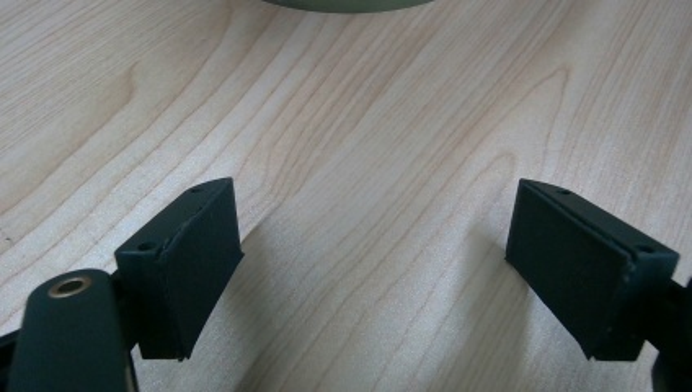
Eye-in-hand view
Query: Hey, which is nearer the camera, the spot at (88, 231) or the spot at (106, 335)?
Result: spot at (106, 335)
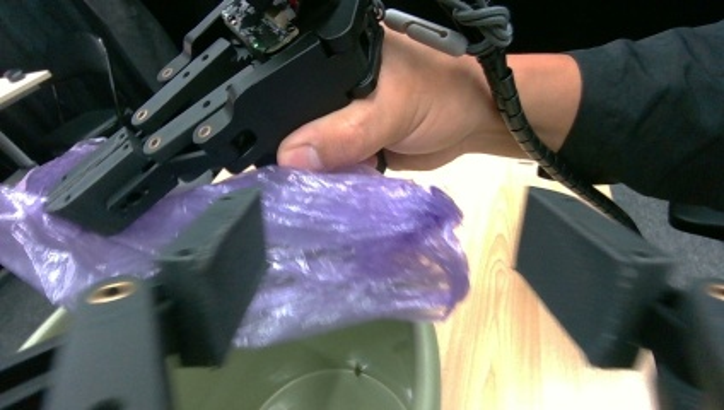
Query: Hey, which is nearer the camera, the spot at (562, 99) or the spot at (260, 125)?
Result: spot at (260, 125)
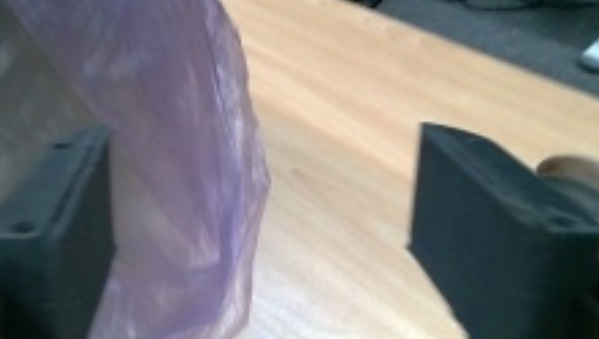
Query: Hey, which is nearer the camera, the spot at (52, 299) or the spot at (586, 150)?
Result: spot at (52, 299)
